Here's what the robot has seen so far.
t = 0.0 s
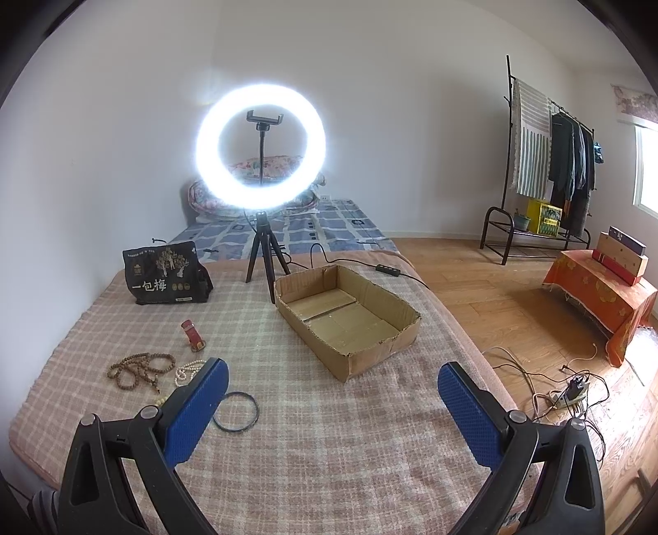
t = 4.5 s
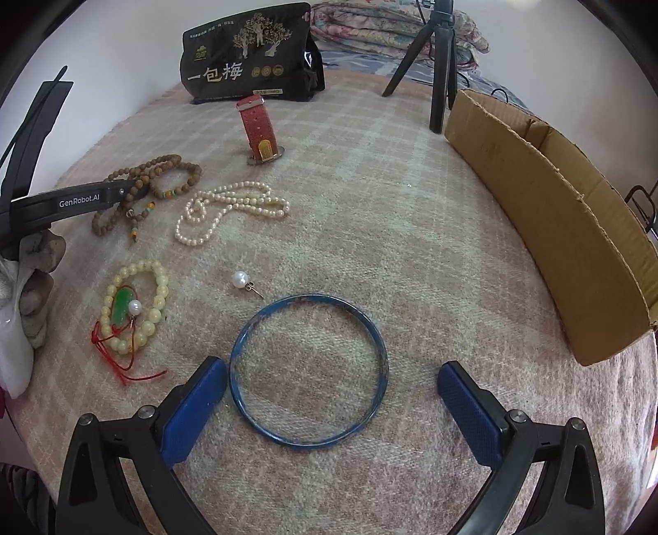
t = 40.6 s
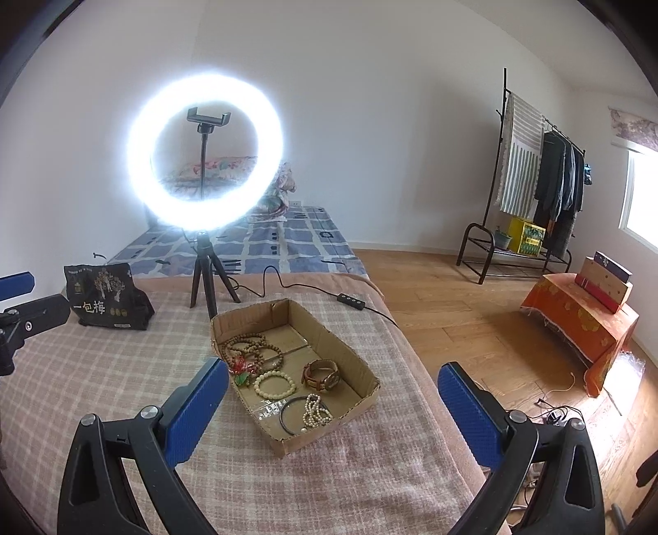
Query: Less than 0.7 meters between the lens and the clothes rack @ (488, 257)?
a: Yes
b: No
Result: b
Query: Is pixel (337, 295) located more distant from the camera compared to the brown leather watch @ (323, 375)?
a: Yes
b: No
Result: a
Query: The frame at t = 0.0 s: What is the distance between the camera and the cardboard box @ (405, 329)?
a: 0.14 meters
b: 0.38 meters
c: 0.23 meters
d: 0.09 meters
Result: b
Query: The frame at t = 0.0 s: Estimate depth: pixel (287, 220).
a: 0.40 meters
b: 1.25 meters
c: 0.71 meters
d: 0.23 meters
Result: b
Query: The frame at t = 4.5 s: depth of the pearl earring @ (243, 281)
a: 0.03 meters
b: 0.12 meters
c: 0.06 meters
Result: b
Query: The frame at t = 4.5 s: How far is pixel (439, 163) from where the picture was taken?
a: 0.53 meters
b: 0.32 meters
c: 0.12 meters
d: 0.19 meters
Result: d
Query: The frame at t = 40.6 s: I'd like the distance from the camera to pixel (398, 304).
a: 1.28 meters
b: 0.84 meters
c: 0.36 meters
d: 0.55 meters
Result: a
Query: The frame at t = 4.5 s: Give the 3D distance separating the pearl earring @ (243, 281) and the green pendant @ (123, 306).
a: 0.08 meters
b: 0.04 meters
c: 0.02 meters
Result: a
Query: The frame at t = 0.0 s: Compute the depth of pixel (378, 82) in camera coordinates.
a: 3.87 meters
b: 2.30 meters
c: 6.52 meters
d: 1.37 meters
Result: d
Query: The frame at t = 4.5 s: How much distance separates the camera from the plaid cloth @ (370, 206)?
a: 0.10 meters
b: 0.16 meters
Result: b
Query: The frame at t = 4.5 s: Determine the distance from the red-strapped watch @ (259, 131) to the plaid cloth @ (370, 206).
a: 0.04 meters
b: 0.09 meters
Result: b
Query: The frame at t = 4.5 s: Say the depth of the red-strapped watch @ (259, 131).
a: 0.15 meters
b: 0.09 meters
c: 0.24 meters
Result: a
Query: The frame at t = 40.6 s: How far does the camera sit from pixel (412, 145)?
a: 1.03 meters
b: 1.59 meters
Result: b
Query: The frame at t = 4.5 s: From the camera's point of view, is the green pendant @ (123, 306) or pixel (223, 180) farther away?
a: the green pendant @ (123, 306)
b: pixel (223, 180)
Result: b
